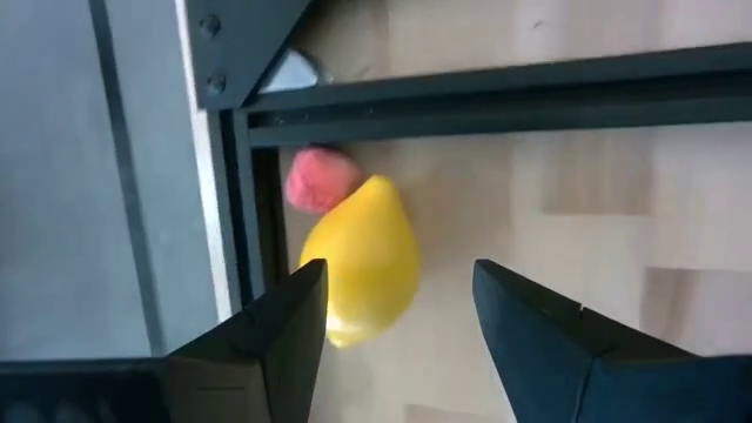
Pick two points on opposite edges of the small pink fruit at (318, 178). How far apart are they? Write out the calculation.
Actual size: about 2.7 cm
Endpoints: (291, 206), (343, 154)
Size in pixels = sqrt((343 - 291)^2 + (206 - 154)^2) = 74 px
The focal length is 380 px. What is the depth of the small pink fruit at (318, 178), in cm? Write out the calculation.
Distance = focal length * actual size / size in pixels = 380 * 2.7 / 74 = 13.9 cm
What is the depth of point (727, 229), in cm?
12.1
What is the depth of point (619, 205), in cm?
12.9
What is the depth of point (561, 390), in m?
0.068
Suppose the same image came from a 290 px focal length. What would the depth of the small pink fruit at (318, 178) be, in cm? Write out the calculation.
Distance = focal length * actual size / size in pixels = 290 * 2.7 / 74 = 10.6 cm
